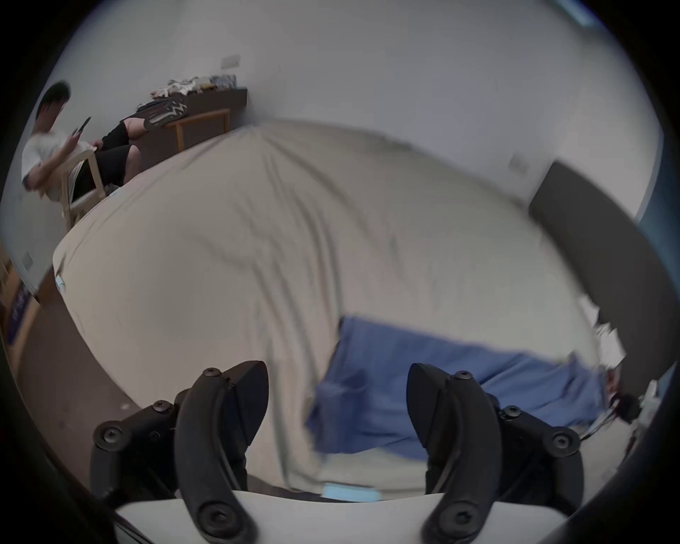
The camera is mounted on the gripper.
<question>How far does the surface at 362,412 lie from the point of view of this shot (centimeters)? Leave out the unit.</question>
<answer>18.6</answer>
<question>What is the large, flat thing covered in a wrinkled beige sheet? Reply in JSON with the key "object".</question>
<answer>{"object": "bed"}</answer>
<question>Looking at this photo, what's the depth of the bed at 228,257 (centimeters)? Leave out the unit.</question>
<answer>28.5</answer>
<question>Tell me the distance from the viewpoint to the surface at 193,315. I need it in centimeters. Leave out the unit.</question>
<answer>20.9</answer>
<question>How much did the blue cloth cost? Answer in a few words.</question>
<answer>Can't tell from the photo.</answer>
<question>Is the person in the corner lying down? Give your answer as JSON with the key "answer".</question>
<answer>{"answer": "no"}</answer>
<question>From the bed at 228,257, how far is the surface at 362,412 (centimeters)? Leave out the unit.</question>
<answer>28.4</answer>
